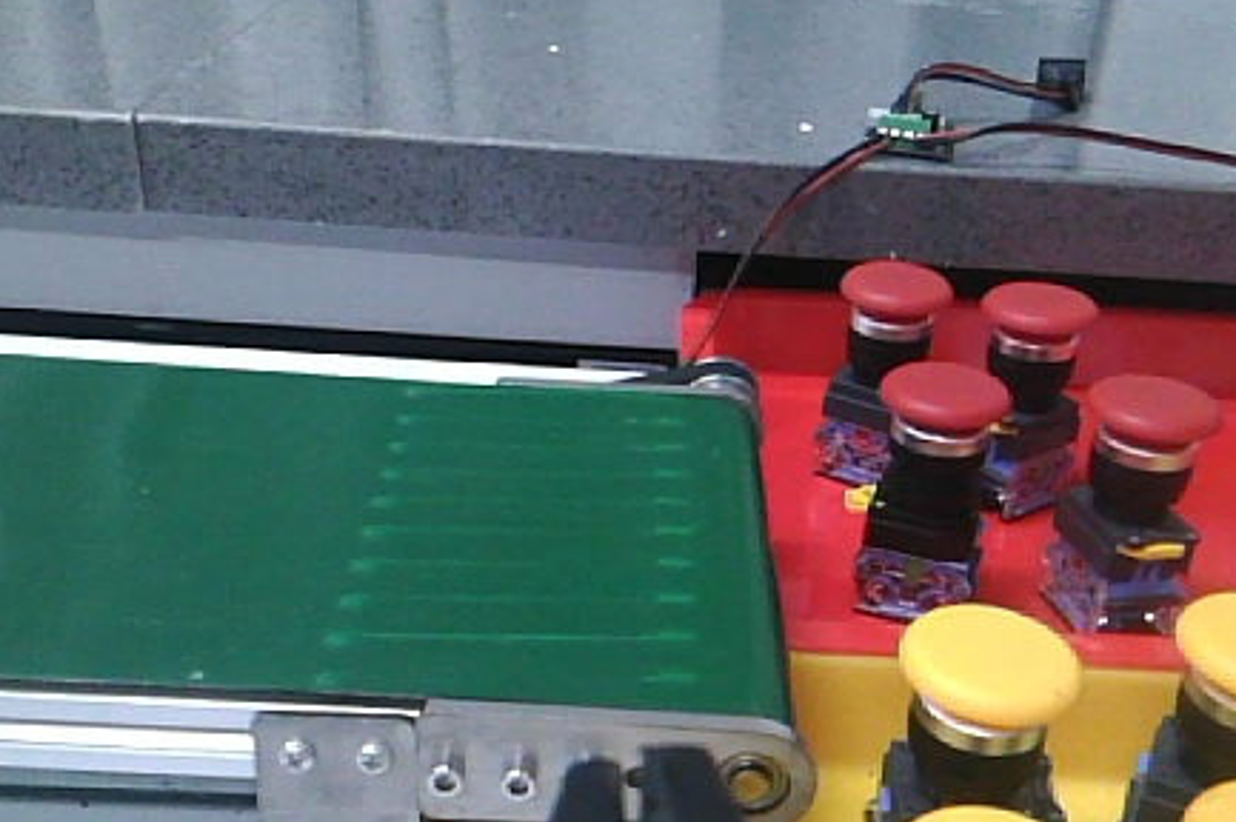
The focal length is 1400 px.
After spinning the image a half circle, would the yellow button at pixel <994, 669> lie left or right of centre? Left
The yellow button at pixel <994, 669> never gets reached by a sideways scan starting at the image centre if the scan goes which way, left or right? Left
